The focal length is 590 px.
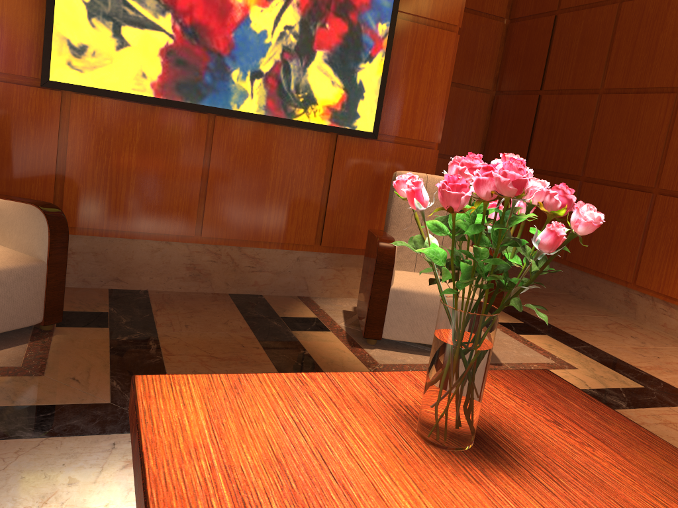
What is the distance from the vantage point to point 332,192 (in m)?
3.91

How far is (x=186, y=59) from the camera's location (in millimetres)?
3349

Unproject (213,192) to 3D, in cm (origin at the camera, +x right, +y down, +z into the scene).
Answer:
(-77, -24, 362)

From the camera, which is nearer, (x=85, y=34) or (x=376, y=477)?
(x=376, y=477)

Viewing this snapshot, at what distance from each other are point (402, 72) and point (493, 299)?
2.98m

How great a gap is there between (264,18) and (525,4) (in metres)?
4.02

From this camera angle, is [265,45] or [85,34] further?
[265,45]

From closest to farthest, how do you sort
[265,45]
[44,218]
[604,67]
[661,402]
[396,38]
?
[44,218] → [661,402] → [265,45] → [396,38] → [604,67]

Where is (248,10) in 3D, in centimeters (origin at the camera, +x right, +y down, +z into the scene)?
(-53, -128, 342)

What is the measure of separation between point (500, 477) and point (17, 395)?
72.0 inches

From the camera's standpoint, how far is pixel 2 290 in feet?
8.19

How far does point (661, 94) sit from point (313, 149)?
9.76 ft

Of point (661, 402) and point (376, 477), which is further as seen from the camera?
point (661, 402)

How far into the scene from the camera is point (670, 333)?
4549mm

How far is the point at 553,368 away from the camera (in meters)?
3.37

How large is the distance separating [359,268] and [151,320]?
5.06ft

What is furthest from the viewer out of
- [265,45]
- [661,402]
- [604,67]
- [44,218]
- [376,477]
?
[604,67]

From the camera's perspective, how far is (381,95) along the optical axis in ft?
12.5

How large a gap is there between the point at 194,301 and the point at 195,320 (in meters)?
0.33

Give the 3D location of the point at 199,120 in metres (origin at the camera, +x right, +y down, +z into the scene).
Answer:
(-0.83, -0.66, 3.51)

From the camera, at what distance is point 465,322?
1122mm

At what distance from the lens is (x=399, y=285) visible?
3231 millimetres

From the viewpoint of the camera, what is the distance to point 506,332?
392cm
